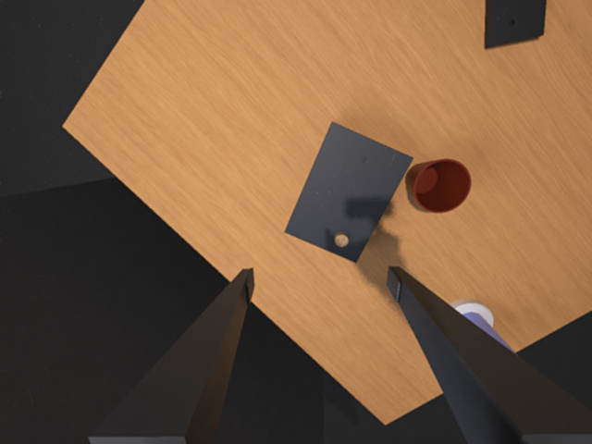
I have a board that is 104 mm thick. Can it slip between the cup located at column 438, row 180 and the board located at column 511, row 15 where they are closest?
Yes.
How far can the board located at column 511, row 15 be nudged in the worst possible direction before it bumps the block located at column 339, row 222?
192 mm.
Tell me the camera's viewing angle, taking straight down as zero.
18°.
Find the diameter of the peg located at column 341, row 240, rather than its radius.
21 mm.
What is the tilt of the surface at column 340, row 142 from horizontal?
0°.
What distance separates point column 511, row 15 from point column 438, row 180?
247 mm.
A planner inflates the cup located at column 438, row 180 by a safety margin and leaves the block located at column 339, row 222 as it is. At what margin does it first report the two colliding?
15 mm.
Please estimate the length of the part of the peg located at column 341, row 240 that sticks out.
13 mm.
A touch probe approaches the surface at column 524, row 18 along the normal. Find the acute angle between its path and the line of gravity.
0°.
